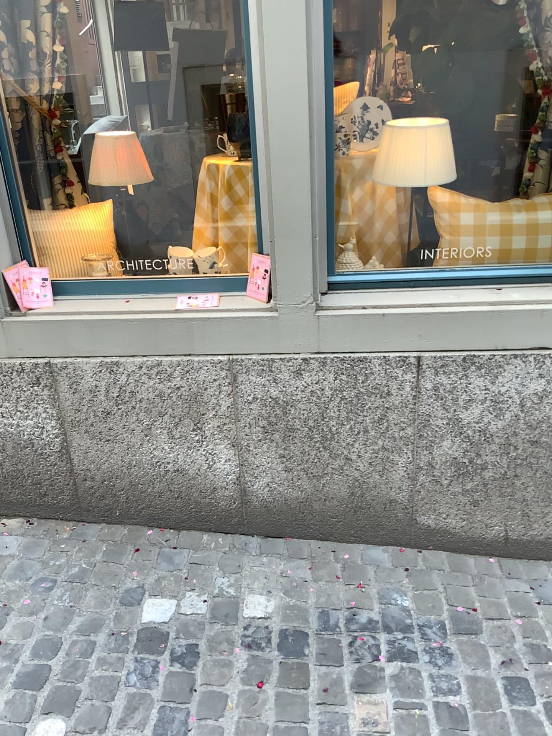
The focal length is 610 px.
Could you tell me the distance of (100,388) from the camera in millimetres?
2119

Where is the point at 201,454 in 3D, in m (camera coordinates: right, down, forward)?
(-0.26, 0.34, 2.19)

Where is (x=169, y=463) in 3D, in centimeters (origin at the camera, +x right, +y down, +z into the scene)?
(-38, 37, 221)

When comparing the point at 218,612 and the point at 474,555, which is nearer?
the point at 218,612

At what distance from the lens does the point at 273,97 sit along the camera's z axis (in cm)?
172

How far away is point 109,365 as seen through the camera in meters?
2.09

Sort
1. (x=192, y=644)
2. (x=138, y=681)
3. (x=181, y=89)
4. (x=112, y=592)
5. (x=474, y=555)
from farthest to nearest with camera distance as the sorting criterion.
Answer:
1. (x=181, y=89)
2. (x=474, y=555)
3. (x=112, y=592)
4. (x=192, y=644)
5. (x=138, y=681)

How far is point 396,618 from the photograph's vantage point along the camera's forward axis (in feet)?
6.42

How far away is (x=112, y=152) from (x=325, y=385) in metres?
1.06

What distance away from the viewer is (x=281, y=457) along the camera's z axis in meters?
2.16

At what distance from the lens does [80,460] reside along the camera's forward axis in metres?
2.24

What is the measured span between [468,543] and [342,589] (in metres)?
0.52

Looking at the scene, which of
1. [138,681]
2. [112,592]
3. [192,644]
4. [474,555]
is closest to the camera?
[138,681]

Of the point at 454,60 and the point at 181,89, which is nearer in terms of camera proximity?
the point at 454,60

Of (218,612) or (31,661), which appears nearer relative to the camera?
(31,661)

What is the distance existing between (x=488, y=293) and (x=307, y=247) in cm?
62

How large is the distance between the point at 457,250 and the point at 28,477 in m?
1.76

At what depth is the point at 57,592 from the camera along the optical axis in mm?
1996

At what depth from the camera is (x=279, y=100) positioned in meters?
1.72

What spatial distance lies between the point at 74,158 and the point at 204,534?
4.94 feet

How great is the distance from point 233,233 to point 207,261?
0.18 m

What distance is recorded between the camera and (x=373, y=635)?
189 centimetres

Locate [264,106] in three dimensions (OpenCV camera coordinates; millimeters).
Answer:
(-30, -735, 1769)
